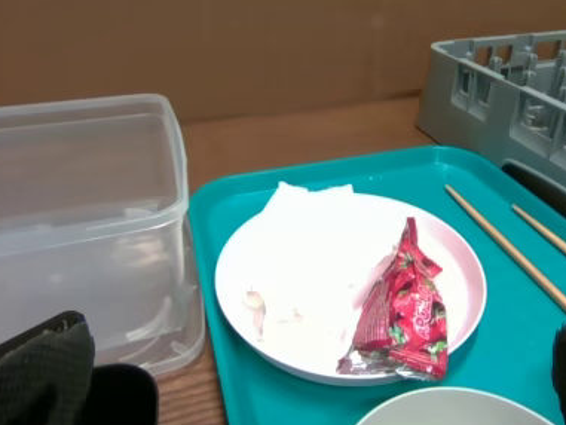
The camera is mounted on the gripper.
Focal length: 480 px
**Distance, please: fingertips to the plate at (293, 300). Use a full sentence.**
The distance from the fingertips to the plate is 9.6 inches.

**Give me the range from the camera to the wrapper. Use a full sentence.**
The wrapper is at a depth of 10.9 inches.

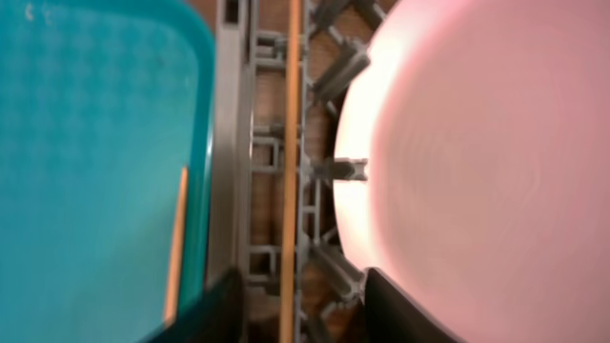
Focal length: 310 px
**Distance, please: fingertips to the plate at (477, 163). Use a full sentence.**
The distance from the fingertips to the plate at (477, 163) is 7.0 inches.

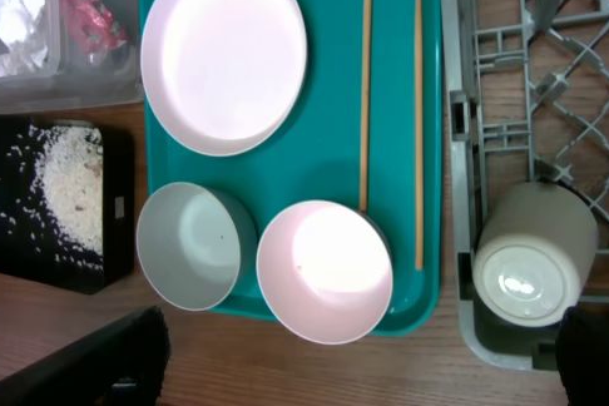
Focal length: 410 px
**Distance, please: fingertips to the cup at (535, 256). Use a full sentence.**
The distance from the fingertips to the cup at (535, 256) is 6.0 inches.

